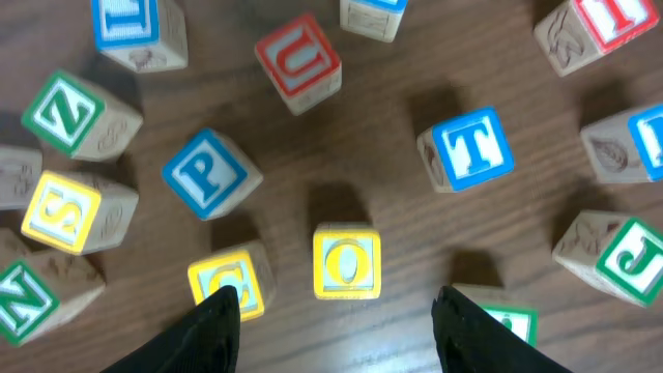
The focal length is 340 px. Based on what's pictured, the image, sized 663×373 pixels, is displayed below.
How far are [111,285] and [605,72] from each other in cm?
29.2

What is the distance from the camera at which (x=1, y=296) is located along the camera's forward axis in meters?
0.151

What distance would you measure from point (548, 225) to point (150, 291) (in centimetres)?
21.8

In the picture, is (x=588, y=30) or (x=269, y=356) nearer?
(x=588, y=30)

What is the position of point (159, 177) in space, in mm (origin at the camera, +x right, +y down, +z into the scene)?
(-95, -5, 182)

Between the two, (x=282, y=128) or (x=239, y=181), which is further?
(x=282, y=128)

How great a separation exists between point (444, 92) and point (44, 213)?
0.204 meters

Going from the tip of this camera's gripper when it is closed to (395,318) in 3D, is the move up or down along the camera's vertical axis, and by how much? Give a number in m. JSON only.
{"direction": "down", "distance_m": 0.037}

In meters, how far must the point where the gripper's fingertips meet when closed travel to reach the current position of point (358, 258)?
0.056

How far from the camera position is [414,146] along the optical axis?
181mm

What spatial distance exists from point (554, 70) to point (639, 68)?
1.78 inches

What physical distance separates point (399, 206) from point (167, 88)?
0.463 ft

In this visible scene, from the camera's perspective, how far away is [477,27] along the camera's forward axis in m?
0.181

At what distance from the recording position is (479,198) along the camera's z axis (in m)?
0.180

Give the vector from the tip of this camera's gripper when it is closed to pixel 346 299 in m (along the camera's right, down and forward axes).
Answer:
(0.007, 0.027, 0.085)

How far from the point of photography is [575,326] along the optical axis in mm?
178

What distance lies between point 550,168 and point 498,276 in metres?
0.064

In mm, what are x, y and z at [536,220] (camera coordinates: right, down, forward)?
(108, 18, 179)

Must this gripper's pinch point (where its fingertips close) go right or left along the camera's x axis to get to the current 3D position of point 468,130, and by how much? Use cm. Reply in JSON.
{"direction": "right", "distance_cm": 6.1}

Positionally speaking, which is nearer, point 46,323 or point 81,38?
point 46,323

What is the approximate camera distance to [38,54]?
0.184 m

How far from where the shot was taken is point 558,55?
173mm

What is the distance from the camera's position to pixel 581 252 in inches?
6.30

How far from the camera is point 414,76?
0.181 metres

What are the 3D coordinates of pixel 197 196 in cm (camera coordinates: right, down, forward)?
(-6.2, 0.4, 15.1)
